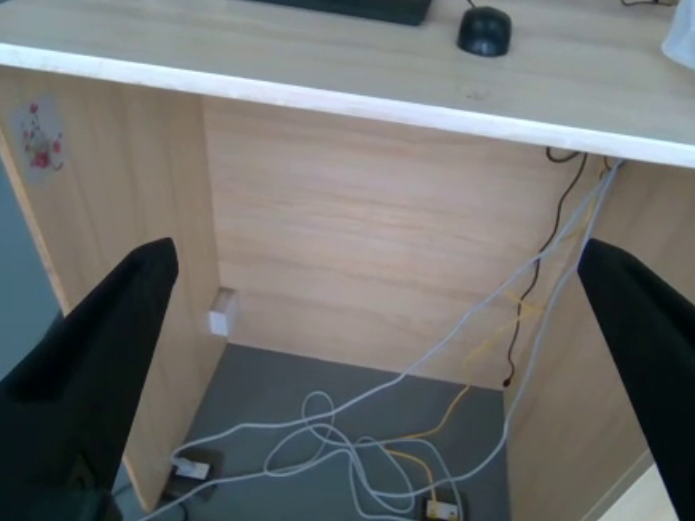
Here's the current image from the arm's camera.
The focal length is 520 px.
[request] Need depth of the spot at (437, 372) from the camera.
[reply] The spot at (437, 372) lies at roughly 133.7 centimetres from the camera.
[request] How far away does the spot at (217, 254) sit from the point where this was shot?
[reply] The spot at (217, 254) appears at a camera distance of 119.7 centimetres.
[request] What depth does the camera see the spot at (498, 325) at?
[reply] From where the picture was taken, the spot at (498, 325) is about 119.2 centimetres away.
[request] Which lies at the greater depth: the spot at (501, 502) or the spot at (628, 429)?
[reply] Checking the spot at (501, 502) against the spot at (628, 429), the farther from the camera turns out to be the spot at (501, 502).
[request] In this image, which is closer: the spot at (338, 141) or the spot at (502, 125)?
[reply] Between the spot at (338, 141) and the spot at (502, 125), the one more in the foreground is the spot at (502, 125).
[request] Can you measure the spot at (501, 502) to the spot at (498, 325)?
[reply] The segment joining the spot at (501, 502) and the spot at (498, 325) has a length of 38.9 centimetres.
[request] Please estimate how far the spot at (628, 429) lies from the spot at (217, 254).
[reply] The segment joining the spot at (628, 429) and the spot at (217, 254) has a length of 86.5 centimetres.
